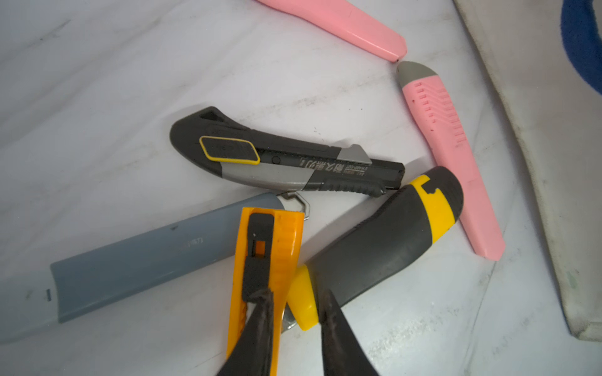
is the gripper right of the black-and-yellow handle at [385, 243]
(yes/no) No
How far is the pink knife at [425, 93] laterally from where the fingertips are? Approximately 10.1 cm right.
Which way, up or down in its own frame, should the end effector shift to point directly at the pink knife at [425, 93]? You'd move up.
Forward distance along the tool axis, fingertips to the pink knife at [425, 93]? It's 11.7 cm.
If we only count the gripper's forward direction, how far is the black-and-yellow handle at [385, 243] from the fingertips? 3.8 cm from the fingertips.
